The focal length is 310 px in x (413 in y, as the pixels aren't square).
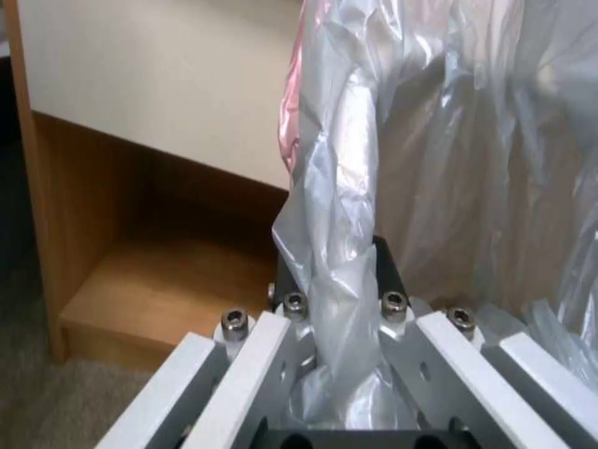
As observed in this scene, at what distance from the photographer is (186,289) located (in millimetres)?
470

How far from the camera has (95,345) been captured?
41.3cm

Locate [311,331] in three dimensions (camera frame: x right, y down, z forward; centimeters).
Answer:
(0.4, 2.6, 9.7)

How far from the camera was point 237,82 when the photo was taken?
0.879 ft

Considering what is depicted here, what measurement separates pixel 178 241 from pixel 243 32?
362 mm

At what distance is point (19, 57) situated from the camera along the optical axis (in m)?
0.258

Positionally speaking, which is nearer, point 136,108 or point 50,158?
point 136,108

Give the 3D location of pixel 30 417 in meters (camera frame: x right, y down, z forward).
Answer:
(-0.331, 0.178, 0.368)

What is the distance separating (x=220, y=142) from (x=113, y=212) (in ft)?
0.960

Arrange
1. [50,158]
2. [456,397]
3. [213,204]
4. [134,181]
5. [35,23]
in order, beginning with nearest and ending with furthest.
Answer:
[456,397]
[35,23]
[50,158]
[134,181]
[213,204]

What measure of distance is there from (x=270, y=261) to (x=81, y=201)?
301 millimetres

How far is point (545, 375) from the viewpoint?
71mm

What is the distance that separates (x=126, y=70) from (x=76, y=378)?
0.335 m

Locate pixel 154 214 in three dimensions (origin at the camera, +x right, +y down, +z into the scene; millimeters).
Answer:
(-275, -14, 574)

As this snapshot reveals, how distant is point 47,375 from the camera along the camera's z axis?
0.403 m

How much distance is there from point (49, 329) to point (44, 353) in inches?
1.70

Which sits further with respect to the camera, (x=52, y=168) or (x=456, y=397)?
(x=52, y=168)

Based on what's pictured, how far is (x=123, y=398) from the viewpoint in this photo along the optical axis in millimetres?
409

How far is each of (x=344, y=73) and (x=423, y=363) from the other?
0.261 ft

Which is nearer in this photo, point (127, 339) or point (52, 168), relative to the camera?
point (52, 168)

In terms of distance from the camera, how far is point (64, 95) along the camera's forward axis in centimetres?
27.0

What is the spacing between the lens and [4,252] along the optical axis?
0.449m

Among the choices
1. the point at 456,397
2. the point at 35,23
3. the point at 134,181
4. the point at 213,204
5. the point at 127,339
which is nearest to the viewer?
the point at 456,397
